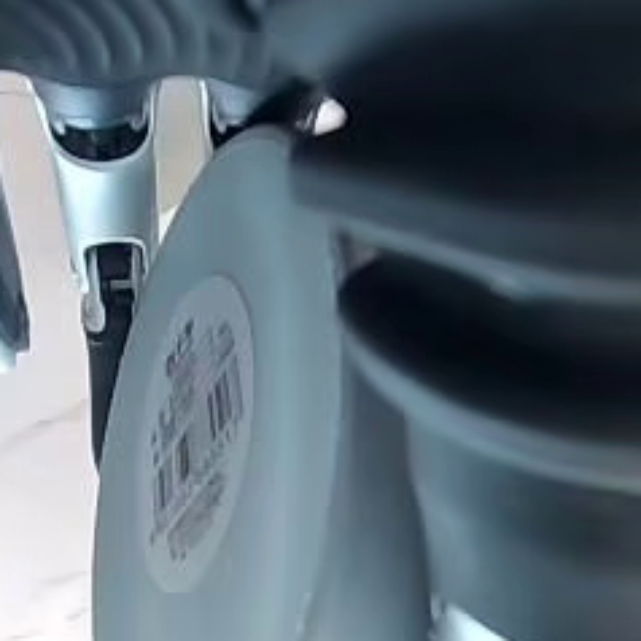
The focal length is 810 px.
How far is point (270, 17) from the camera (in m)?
0.062
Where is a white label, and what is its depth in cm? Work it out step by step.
Position in the image: (206, 383)
Endpoints: (180, 592), (211, 278)
Span in pixels = sqrt((211 - 180)^2 + (592 - 278)^2) = 316 px
Real span ≈ 3.7 cm
Depth = focal length * real span / span in pixels = 810 * 3.7 / 316 = 9.5 cm
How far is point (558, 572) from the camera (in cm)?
6.3
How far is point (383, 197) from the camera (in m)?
0.056
